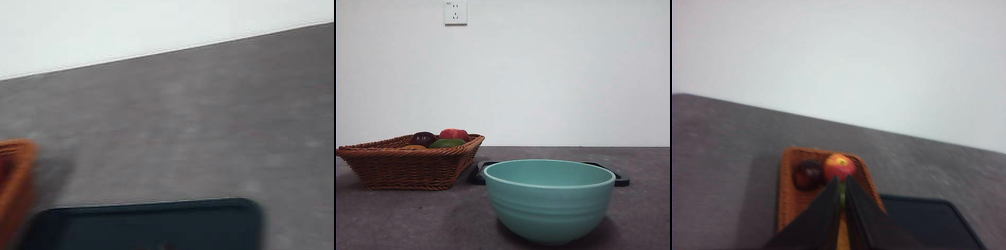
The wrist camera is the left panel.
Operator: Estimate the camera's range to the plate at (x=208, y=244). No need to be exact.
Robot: 45 centimetres
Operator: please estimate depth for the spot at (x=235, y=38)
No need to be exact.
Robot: 77 centimetres
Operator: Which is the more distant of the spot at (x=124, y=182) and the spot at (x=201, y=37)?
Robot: the spot at (x=201, y=37)
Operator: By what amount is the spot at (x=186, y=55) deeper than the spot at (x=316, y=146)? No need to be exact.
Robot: 26 centimetres
